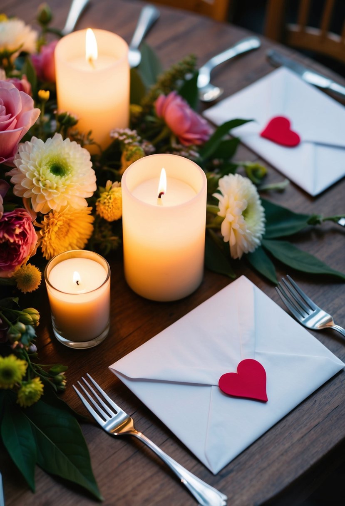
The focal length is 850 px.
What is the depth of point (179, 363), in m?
0.694
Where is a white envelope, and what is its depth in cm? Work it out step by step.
Location: (219, 353)
Endpoints: (142, 399), (316, 340)
Apparent size = sqrt((316 - 142)^2 + (399 - 340)^2) = 184 px
Actual size ≈ 15.0 cm
Distance = focal length * actual size / apparent size = 850 * 15.0 / 184 = 69.3 cm
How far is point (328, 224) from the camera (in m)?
0.823
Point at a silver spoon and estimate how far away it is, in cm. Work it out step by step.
Location: (216, 61)
Endpoints: (199, 97), (249, 37)
Apparent size = sqrt((249 - 199)^2 + (97 - 37)^2) = 78 px
Actual size ≈ 9.0 cm
Distance = focal length * actual size / apparent size = 850 * 9.0 / 78 = 98.1 cm
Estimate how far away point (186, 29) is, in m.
1.022
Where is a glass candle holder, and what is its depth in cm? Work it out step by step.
Location: (79, 298)
Endpoints: (75, 249), (83, 348)
Apparent size = sqrt((83 - 75)^2 + (348 - 249)^2) = 99 px
Actual size ≈ 8.1 cm
Distance = focal length * actual size / apparent size = 850 * 8.1 / 99 = 69.5 cm
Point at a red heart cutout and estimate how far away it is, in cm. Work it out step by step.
Location: (246, 381)
Endpoints: (218, 382), (265, 379)
Apparent size = sqrt((265 - 218)^2 + (382 - 379)^2) = 47 px
Actual size ≈ 3.8 cm
Distance = focal length * actual size / apparent size = 850 * 3.8 / 47 = 68.7 cm
